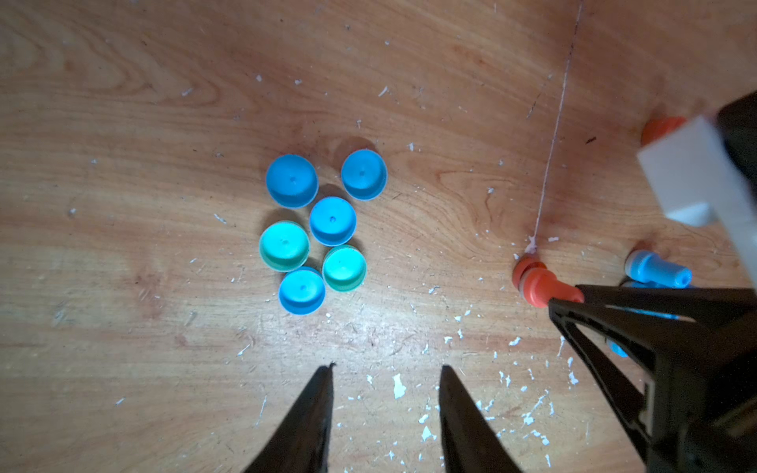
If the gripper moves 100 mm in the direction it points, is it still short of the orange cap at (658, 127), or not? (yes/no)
Yes
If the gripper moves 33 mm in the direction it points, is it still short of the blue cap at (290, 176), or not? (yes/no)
Yes
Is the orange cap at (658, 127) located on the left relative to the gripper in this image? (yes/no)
No
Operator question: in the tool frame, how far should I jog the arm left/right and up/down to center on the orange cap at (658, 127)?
Right by 208 mm and up by 62 mm
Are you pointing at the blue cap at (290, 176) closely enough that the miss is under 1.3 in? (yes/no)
No
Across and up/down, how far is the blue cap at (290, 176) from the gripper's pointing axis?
Left by 50 mm and up by 47 mm
